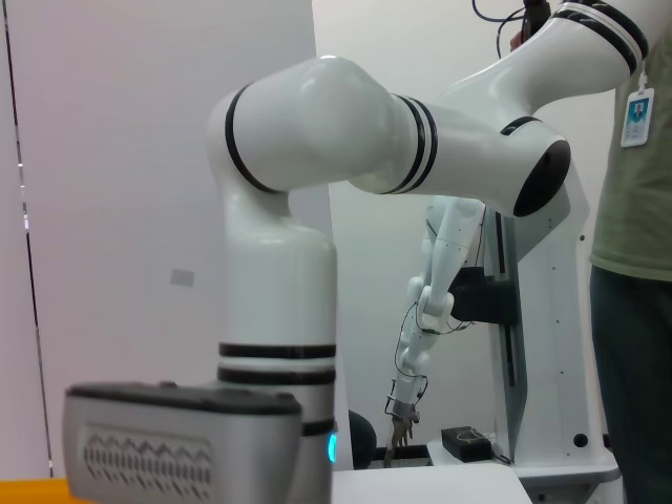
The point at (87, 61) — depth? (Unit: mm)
841 millimeters
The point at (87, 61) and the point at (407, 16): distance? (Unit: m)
1.997 meters
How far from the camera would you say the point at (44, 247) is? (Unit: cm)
84.8 centimeters
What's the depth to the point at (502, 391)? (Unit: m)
2.085 meters
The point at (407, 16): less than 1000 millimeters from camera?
No
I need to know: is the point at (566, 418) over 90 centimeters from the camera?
Yes
